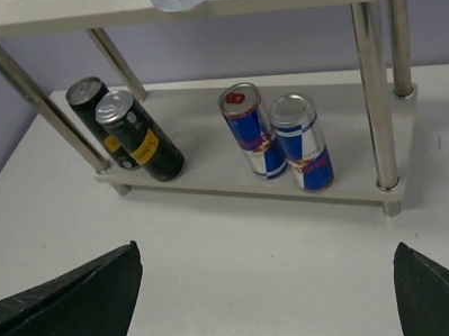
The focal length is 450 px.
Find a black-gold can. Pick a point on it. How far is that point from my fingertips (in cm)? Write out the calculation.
Where the fingertips would meet: at (264, 256), depth: about 14.9 cm
Black-gold can: at (122, 116), depth: about 55.9 cm
Ahead = object depth - fingertip depth = 55.9 - 14.9 = 41.0 cm
Right of the fingertips: about -19.5 cm
Down from the fingertips: about -12.6 cm
Total distance = sqrt(ahead^2 + right^2 + down^2) = sqrt(41.0^2 + (-19.5)^2 + (-12.6)^2) = 47.1 cm
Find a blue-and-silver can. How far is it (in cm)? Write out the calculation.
Position in the image: (295, 119)
Edges: (283, 149), (322, 136)
Size in the image = sqrt((322 - 283)^2 + (149 - 136)^2) = 41 px
Physical size: about 4.7 cm
Distance from the camera = focal length * physical size / size in the image = 450 * 4.7 / 41 = 51.6 cm
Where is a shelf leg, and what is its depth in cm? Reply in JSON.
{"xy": [102, 41], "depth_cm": 69.6}
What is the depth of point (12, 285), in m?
0.725
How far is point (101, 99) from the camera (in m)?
0.585
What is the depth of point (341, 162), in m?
0.596
